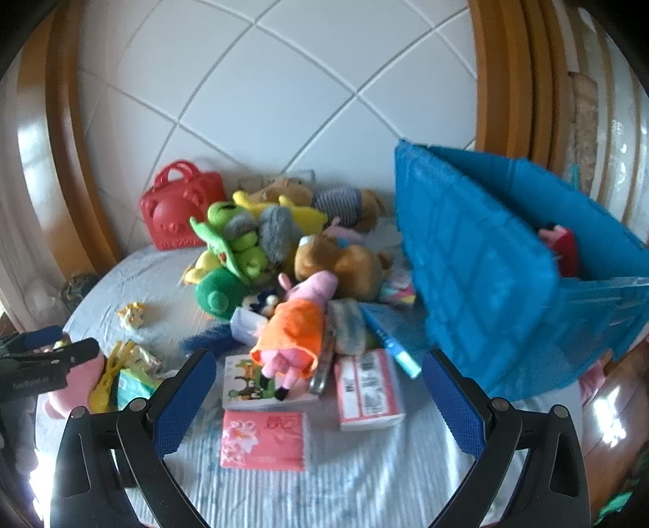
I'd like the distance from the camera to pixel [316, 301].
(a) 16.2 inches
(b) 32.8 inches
(a) 16.2 inches
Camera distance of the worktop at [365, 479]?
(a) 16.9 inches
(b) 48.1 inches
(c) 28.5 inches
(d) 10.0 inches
(d) 10.0 inches
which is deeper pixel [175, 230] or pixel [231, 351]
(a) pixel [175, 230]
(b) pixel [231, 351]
(a) pixel [175, 230]
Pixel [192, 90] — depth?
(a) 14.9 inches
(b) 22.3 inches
(b) 22.3 inches
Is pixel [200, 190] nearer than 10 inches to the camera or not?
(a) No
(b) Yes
(a) No
